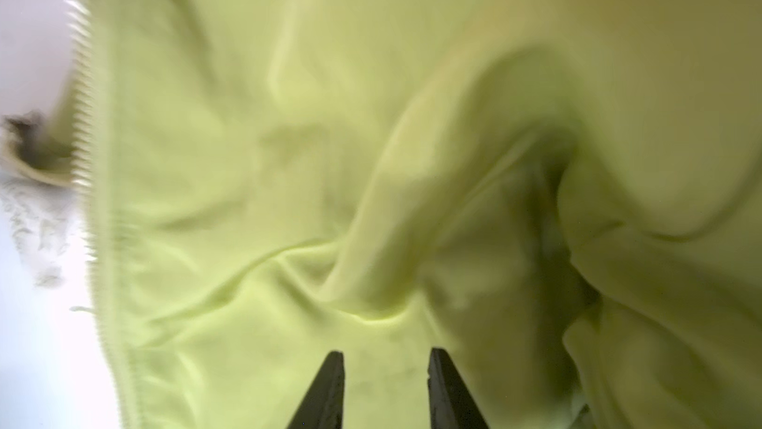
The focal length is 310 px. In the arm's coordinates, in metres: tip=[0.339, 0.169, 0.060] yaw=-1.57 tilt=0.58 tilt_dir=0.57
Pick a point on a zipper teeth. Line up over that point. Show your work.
Zipper teeth: at (87, 147)
Going straight down, the gripper lands at: (407, 329)
Gap right in the picture ≈ -0.121 m
Gap up in the picture ≈ 0.068 m
Picture right, in the arm's axes = (cos(yaw), sin(yaw)) = (cos(-1.57), sin(-1.57)) = (0.001, -1.000)
Picture up, in the arm's axes = (-sin(yaw), cos(yaw)) = (1.000, 0.001)
Move = gap right · picture right + gap up · picture up = -0.121 · (0.001, -1.000) + 0.068 · (1.000, 0.001) = (0.068, 0.121) m
Target = tip + move = (0.339, 0.169) + (0.068, 0.121) = (0.407, 0.290) m
Length of the move = √(0.068² + 0.121²) = 0.139 m
Lined up before the move (within 0.02 m)? 0.139 ≥ 0.02, so no
